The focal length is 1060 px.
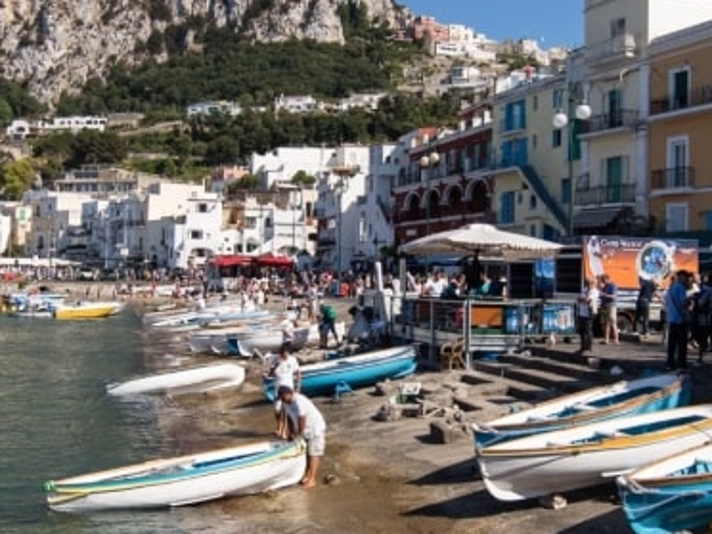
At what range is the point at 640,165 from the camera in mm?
41879

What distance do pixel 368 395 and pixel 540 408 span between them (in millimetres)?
8947

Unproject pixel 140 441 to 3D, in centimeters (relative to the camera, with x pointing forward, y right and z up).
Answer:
(2287, -465, -375)

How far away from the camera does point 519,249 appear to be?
2732cm

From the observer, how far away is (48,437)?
2352 cm

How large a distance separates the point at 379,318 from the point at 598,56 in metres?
18.1

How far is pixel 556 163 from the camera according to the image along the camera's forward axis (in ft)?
159

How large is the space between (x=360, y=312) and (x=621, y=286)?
9089 millimetres

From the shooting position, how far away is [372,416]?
72.3 ft

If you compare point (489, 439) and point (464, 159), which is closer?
point (489, 439)

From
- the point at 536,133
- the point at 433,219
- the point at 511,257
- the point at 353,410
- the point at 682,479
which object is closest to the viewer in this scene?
the point at 682,479

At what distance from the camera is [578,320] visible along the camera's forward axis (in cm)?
2411

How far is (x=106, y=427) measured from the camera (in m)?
24.8

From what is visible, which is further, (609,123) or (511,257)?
(609,123)

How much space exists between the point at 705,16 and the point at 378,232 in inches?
1353

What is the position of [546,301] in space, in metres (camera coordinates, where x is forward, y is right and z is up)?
(25.84, 4.60, -0.82)

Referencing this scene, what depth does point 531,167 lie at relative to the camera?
50507mm

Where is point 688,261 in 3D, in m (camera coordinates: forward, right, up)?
(28.72, 8.91, 0.17)

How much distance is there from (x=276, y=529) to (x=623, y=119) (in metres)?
31.7

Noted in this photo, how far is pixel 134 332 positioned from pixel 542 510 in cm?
4945

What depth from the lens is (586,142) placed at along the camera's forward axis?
148ft

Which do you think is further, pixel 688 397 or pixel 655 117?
pixel 655 117

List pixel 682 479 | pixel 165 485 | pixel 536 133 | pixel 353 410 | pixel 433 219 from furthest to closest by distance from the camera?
pixel 433 219 → pixel 536 133 → pixel 353 410 → pixel 165 485 → pixel 682 479
